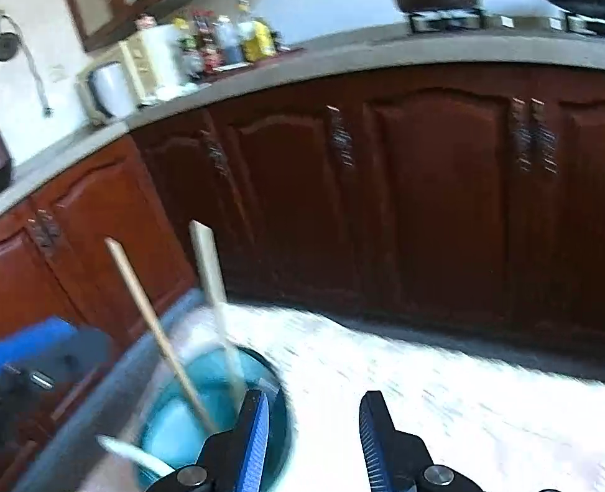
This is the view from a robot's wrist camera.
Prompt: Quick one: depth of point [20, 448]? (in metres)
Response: Approximately 0.873 m.

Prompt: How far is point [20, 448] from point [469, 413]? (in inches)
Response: Looks like 51.9 in.

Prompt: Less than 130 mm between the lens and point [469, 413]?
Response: no

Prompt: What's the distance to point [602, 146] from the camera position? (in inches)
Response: I'd say 21.6 in.

